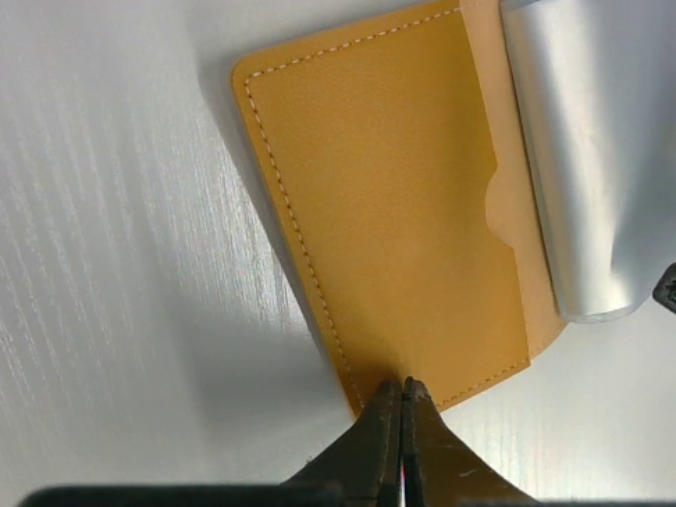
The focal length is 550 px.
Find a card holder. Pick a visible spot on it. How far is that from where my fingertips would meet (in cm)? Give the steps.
Where the fingertips would meet: pixel (402, 394), depth: about 14.9 cm
Card holder: pixel (381, 121), depth: about 12.9 cm
Ahead = object depth - fingertip depth = 12.9 - 14.9 = -2.0 cm
Right of the fingertips: about -0.5 cm
Down from the fingertips: about -6.7 cm
Straight-line distance = sqrt(ahead^2 + right^2 + down^2) = sqrt((-2.0)^2 + (-0.5)^2 + (-6.7)^2) = 7.0 cm
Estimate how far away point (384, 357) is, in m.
0.15
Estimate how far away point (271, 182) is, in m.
0.12
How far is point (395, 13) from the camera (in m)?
0.12
